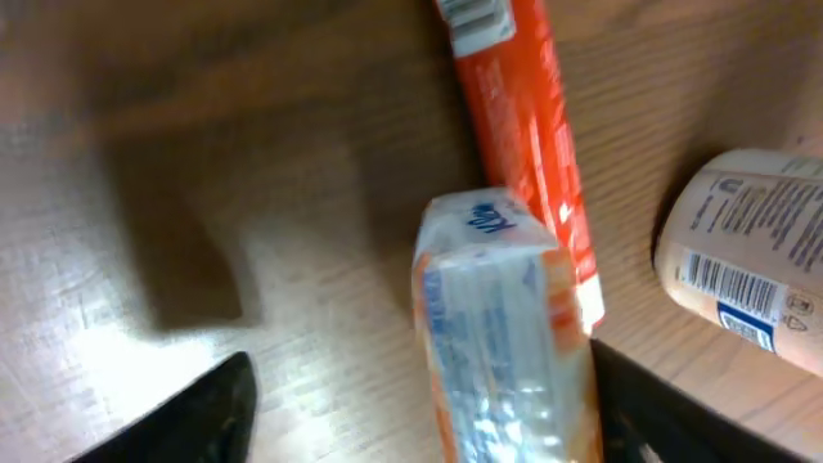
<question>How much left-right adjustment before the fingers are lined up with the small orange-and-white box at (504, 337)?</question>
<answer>right: 17 mm</answer>
